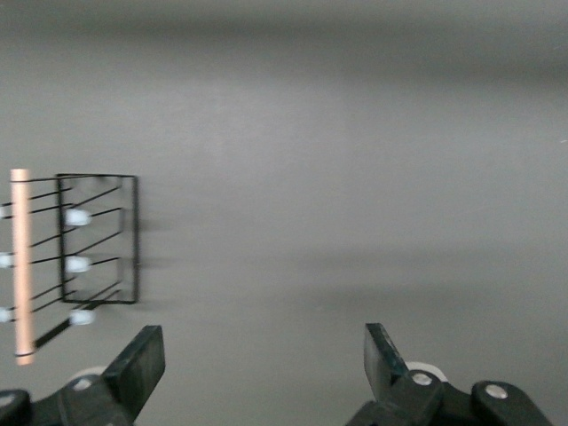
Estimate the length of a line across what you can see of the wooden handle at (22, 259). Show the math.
Physical span: about 25.0 cm
Opposite edges: (20, 169), (25, 364)
Span in pixels = sqrt((25 - 20)^2 + (364 - 169)^2) = 195 px
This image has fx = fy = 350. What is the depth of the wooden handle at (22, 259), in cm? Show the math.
Depth = focal length * physical span / span in pixels = 350 * 25.0 / 195 = 44.9 cm
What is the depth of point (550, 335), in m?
0.62
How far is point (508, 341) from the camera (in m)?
0.62
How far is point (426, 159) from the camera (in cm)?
57.8
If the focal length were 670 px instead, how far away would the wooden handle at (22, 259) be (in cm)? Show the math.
Depth = focal length * physical span / span in pixels = 670 * 25.0 / 195 = 85.9 cm
